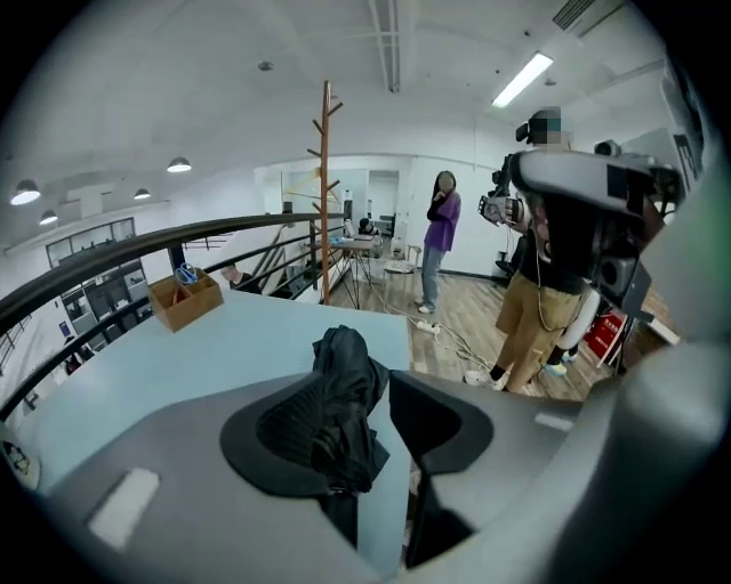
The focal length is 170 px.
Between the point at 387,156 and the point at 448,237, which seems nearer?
the point at 448,237

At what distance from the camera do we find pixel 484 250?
280.1cm

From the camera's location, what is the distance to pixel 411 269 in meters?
1.87

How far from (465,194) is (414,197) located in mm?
941

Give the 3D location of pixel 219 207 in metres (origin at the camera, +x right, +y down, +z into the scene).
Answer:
(-3.666, -2.098, 3.550)

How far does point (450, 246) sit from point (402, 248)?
2.36 m

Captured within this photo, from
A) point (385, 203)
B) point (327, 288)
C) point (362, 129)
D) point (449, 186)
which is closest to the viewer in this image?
point (327, 288)

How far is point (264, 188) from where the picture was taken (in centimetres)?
349.6

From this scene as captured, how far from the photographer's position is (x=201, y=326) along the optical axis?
389 mm

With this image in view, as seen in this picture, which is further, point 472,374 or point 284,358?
point 472,374

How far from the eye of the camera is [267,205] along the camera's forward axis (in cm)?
375.7

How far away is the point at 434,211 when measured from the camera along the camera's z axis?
160.4 cm

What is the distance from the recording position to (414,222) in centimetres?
314.7

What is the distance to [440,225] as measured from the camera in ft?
5.18

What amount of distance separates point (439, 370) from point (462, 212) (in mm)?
2798

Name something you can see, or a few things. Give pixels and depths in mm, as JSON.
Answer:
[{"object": "coat stand", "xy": [326, 188], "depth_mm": 761}]

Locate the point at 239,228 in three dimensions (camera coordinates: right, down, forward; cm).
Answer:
(-71.4, -34.5, 87.4)

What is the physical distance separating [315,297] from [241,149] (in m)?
3.88
